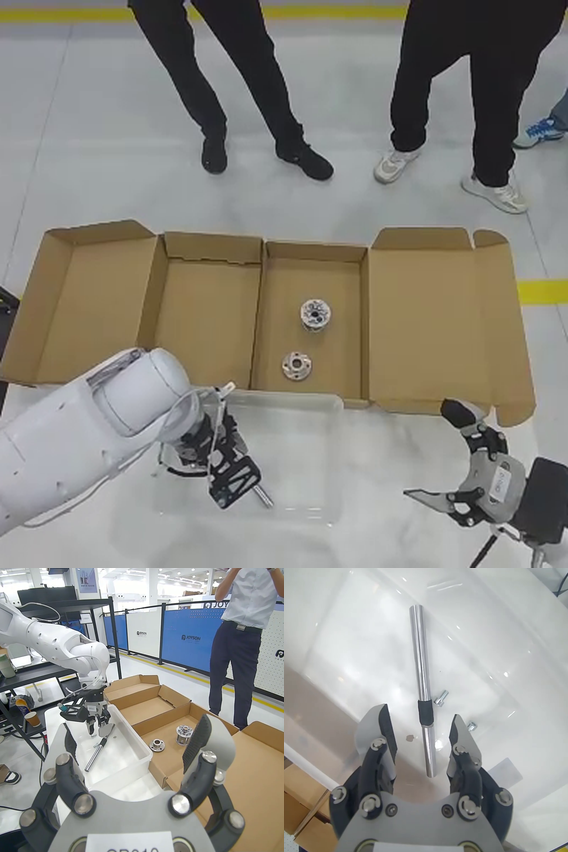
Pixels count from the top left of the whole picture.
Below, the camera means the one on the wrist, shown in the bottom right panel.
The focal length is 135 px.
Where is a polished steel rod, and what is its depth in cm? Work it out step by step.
Position in the image: (421, 680)
Endpoints: (415, 604), (432, 777)
Size in the image = sqrt((432 - 415)^2 + (777 - 604)^2) = 174 px
Physical size ≈ 23.0 cm
Distance from the camera = focal length * physical size / size in the image = 135 * 23.0 / 174 = 17.8 cm
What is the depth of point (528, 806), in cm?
22.7
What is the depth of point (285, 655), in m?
0.18
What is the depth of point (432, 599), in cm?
13.9
